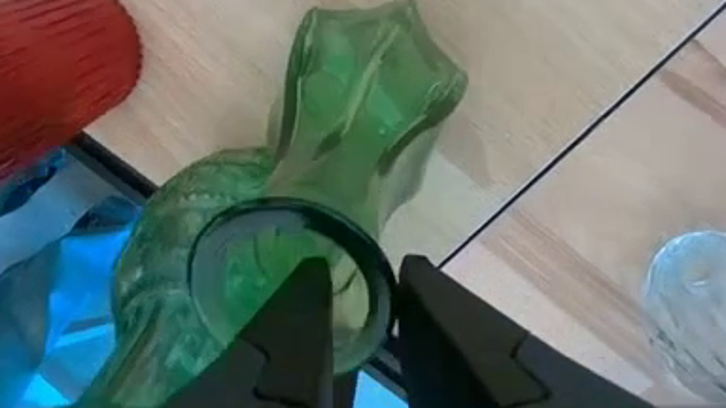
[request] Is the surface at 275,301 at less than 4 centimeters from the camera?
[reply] nope
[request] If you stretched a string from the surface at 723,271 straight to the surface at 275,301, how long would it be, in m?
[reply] 0.228 meters
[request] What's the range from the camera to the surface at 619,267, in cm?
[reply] 28.9 centimeters
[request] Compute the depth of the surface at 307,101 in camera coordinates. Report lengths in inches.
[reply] 5.3 inches
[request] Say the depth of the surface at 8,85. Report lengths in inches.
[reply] 6.0 inches
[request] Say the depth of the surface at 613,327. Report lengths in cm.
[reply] 30.5 centimeters
